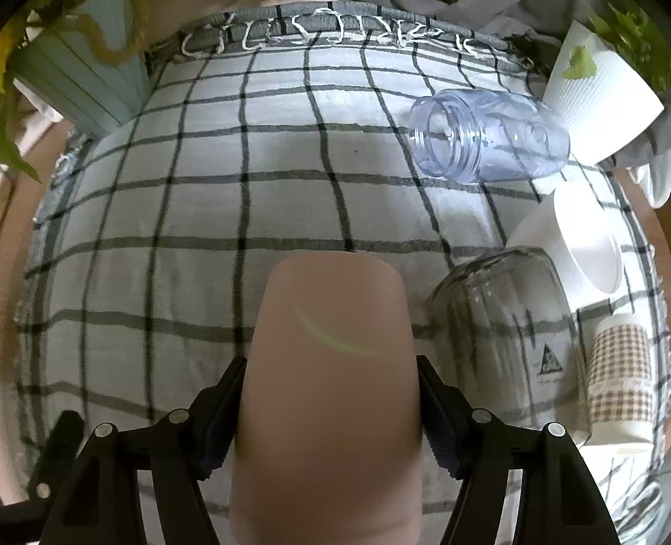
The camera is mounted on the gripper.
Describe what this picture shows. A black gripper holds a pinkish-beige object above a black-and-white checked cloth, with clear containers, paper cups and potted plants around the edges.
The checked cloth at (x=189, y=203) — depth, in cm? roughly 16.5 centimetres
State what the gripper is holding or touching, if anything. The gripper is holding a smooth, pinkish-beige object with rounded corners.
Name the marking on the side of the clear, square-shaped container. A small dark triangle
